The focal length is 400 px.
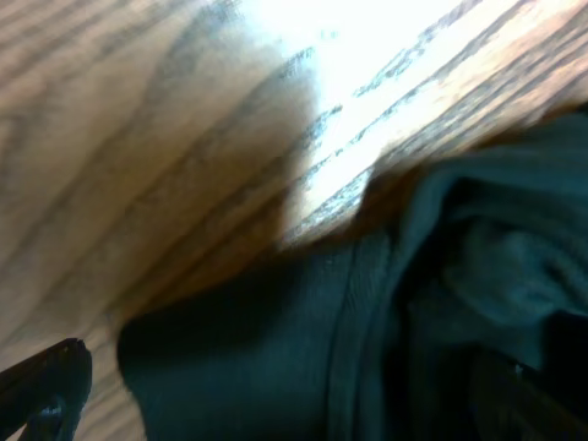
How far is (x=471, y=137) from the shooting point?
0.345 ft

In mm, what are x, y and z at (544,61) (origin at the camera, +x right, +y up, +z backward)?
(63, 40, -102)

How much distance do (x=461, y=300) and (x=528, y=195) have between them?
0.091ft

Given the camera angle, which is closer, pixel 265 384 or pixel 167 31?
pixel 167 31

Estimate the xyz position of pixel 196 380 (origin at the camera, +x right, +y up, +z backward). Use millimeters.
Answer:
(-28, -45, -111)

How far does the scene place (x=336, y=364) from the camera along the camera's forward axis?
111 mm

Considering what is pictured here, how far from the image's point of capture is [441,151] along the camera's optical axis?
0.105m

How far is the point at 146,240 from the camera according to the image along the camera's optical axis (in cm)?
10.3

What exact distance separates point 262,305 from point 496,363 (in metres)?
0.057

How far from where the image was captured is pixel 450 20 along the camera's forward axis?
9.6 centimetres

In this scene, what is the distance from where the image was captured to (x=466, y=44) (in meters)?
0.098

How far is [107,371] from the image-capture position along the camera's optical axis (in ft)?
0.369

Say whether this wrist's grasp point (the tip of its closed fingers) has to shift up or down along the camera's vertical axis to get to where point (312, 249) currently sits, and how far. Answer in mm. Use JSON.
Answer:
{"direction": "up", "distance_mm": 26}

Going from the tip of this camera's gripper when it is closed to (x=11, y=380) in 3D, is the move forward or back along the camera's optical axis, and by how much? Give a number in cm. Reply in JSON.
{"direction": "back", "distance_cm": 2.6}

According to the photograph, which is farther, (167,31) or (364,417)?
(364,417)

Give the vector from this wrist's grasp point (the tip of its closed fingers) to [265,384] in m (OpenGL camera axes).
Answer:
(-0.005, -0.013, -0.018)

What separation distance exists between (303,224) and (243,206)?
17mm

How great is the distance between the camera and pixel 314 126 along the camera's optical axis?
100mm

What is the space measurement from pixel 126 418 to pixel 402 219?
9.9cm

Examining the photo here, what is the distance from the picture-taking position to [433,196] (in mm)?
95

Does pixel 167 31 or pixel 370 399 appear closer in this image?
pixel 167 31

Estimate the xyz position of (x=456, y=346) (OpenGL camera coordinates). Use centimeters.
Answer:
(3.9, -3.0, -9.6)

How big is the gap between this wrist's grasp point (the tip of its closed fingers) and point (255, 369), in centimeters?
1.9

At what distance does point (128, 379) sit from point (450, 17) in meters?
0.127
